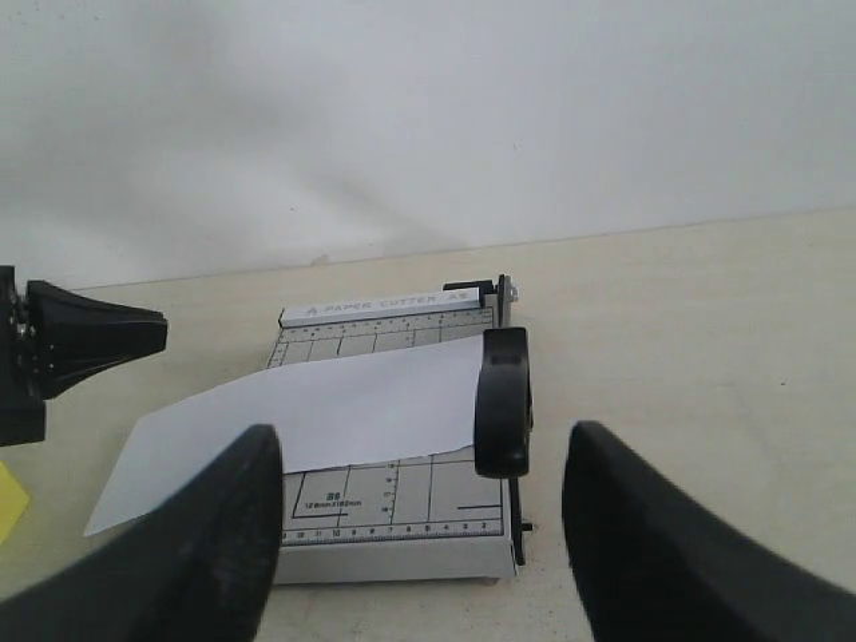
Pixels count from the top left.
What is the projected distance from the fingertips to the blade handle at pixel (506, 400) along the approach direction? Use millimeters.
approx. 96 mm
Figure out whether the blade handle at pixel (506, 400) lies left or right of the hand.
right
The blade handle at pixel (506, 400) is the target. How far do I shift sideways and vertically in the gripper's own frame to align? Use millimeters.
29 mm right, 41 mm down
